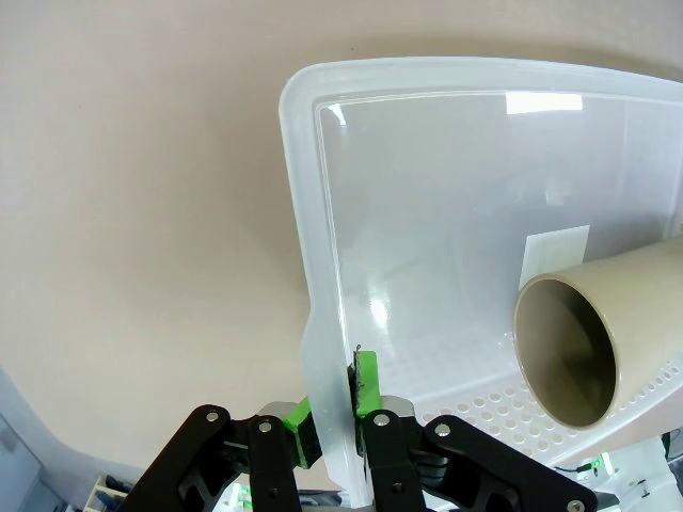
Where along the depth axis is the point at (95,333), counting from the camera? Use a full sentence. From the lens, the point at (95,333) is about 0.294 m away.
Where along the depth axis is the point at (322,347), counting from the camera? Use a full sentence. From the lens, the point at (322,347) is about 0.116 m away.
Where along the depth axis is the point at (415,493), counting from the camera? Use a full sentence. From the lens, the point at (415,493) is about 0.075 m away.
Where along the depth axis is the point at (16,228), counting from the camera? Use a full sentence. From the lens, the point at (16,228) is about 0.244 m away.
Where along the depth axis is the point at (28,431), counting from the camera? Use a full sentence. From the lens, the point at (28,431) is about 2.048 m away.
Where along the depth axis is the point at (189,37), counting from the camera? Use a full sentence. From the lens, the point at (189,37) is about 0.178 m away.
